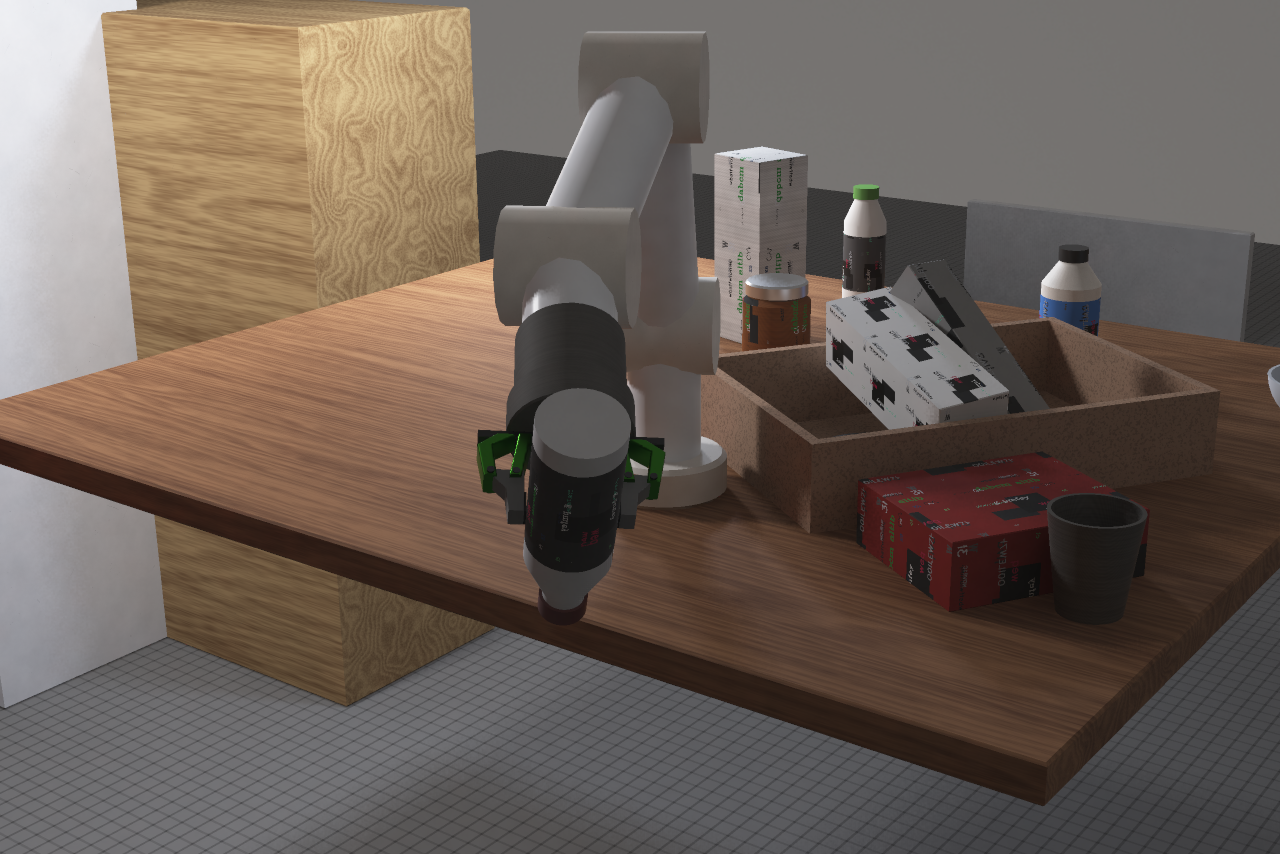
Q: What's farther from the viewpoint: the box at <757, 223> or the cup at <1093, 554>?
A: The box
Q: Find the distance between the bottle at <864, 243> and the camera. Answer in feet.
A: 6.7 ft
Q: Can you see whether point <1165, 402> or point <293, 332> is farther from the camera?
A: Point <293, 332>
